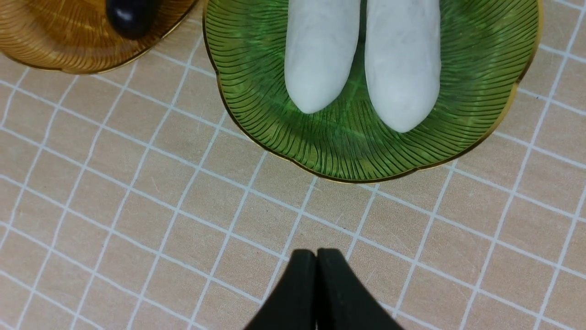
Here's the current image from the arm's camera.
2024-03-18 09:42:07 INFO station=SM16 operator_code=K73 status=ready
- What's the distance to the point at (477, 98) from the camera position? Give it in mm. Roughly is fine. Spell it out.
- three hundred twenty-nine millimetres
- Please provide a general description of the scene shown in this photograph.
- A green, ribbed glass dish with a scalloped rim holds two pale, elongated objects on a beige surface marked with a grid of white lines. At the upper left, part of an amber-coloured dish holding a dark, glossy, rounded object is visible. The dark tip of a gripper extends into the view from the bottom edge.
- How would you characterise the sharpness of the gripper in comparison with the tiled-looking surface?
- The gripper appears blurred, whereas the surface is comparatively sharp.
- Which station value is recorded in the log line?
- SM16
